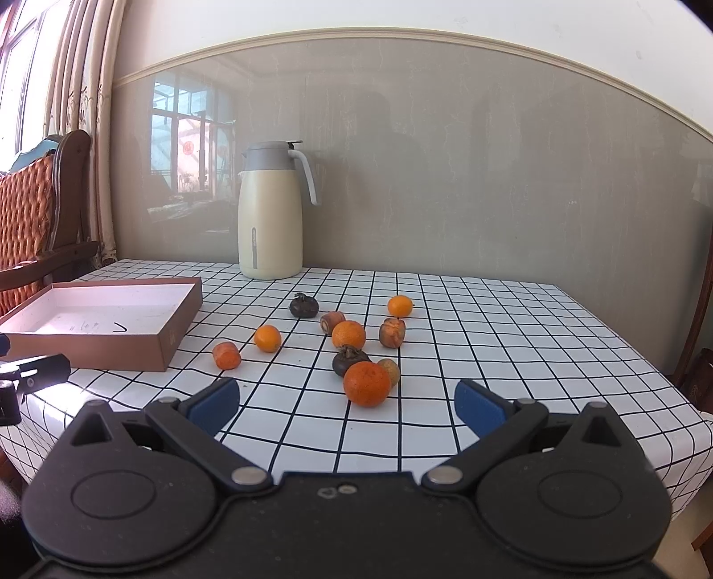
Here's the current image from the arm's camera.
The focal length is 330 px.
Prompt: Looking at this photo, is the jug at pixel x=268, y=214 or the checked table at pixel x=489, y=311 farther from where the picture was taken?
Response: the jug

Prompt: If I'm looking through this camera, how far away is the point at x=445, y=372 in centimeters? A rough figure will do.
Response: 35 centimetres

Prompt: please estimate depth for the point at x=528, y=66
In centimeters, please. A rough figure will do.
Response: 53 centimetres

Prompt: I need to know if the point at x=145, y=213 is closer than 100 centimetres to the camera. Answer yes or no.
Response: yes

